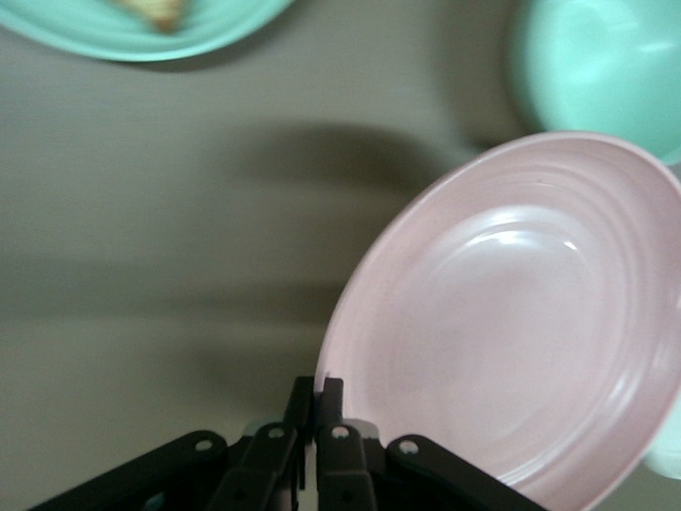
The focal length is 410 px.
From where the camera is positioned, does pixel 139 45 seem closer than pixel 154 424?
Yes

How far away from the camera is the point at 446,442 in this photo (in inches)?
8.21

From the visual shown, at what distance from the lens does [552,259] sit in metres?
0.193

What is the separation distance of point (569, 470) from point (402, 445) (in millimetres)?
163

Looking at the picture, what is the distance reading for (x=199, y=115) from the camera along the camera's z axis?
0.733 ft

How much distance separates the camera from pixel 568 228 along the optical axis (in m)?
0.188

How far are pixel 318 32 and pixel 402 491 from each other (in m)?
0.219

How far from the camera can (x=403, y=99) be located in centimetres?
24.3

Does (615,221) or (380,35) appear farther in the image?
(380,35)

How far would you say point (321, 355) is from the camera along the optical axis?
0.165 m

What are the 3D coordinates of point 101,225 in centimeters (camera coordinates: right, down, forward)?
(-13.6, -2.0, 23.1)

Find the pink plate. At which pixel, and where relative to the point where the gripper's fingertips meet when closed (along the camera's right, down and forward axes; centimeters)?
(512, 319), offset (9.1, -3.3, 3.4)

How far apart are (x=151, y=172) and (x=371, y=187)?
12.7cm

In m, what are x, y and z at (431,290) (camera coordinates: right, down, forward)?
(0.039, 0.013, 0.182)

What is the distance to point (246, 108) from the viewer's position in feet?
0.745

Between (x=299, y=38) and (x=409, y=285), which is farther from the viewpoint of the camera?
(x=299, y=38)

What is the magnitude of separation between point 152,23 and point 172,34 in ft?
0.034

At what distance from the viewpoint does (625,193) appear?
177mm
